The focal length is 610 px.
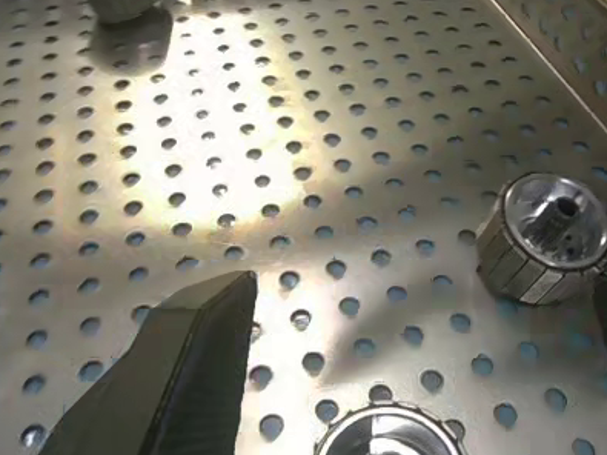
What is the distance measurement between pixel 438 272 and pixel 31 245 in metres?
0.131

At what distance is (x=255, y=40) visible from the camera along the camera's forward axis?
0.911 feet

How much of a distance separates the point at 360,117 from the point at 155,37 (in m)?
0.108

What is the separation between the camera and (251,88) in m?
0.254

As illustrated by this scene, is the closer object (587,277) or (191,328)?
(191,328)

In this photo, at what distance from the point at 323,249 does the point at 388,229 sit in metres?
0.023

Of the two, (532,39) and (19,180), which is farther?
(532,39)

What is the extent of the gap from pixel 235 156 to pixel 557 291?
4.81 inches

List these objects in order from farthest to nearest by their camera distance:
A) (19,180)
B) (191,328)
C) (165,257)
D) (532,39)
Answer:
(532,39) > (19,180) > (165,257) > (191,328)

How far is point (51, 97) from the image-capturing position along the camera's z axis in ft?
0.841

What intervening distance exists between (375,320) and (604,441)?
69 millimetres

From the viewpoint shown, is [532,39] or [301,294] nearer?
[301,294]

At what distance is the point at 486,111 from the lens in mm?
236

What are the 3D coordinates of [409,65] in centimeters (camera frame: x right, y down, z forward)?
(4.6, -7.0, 25.9)

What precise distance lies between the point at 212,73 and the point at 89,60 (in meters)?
0.055

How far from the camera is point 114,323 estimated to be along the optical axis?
18.0 centimetres

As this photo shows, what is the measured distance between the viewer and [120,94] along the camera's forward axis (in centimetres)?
25.4

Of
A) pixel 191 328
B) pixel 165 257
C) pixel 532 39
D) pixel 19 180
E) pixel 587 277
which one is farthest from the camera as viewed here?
pixel 532 39

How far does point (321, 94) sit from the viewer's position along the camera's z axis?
24.8 cm

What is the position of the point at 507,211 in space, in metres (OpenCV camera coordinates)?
(0.059, -0.004, 0.169)

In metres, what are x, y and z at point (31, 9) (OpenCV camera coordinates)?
(-0.129, -0.104, 0.299)

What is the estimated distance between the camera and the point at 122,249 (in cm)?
19.9

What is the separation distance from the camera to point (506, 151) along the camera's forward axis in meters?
0.221
